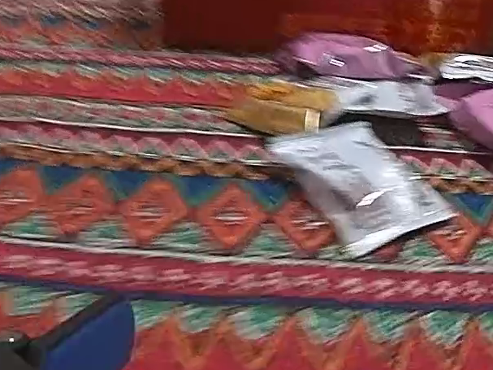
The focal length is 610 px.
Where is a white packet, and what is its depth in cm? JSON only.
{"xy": [368, 194], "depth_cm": 28.0}
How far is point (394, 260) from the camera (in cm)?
26.6
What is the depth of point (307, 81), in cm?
38.1
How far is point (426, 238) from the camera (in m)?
0.282
